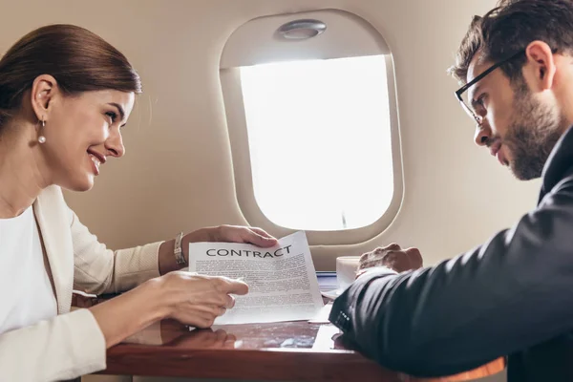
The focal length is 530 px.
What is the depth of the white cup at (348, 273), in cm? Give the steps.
Endpoints: (345, 256), (345, 288)
Real size: about 6.9 cm
Size in the image = 288 - 256 = 32 px
Depth = focal length * real size / size in the image = 530 * 6.9 / 32 = 114.3 cm
